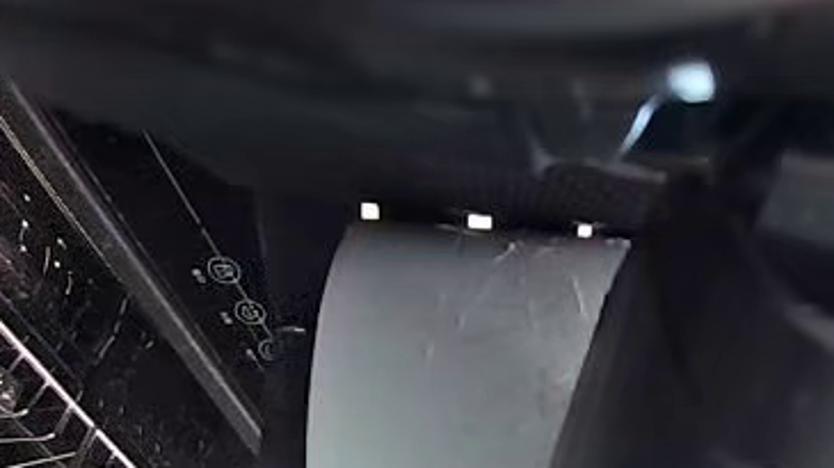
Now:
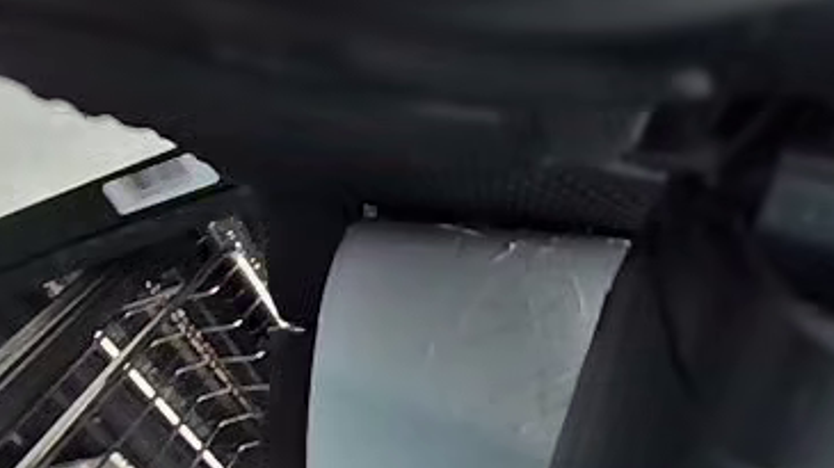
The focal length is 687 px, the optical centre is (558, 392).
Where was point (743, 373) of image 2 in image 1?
on the gripper
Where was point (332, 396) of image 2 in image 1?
moved
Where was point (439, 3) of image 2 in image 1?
on the gripper
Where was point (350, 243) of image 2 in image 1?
on the gripper
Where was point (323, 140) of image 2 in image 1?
on the gripper
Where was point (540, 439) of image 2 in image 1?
moved
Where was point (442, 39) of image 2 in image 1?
on the gripper
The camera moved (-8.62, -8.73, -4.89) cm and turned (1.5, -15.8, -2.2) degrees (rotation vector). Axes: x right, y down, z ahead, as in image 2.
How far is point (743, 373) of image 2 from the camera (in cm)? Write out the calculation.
Same point in image 1: it moves with the camera, so can't triangulate
Estimated depth ≈ 4.4 cm
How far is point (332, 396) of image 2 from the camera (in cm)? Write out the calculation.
Same point in image 1: it moved, so can't triangulate
Estimated depth ≈ 8.2 cm
